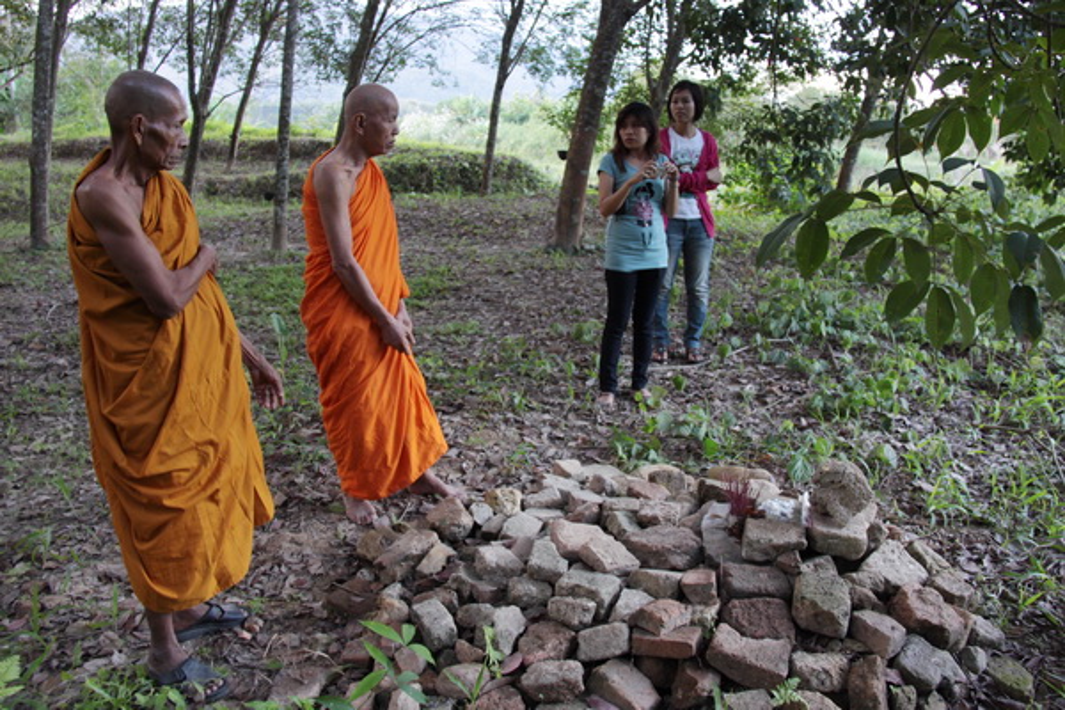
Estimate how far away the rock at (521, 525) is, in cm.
312.9
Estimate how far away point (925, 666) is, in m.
2.426
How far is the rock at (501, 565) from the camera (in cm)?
283.2
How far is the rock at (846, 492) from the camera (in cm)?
275.8
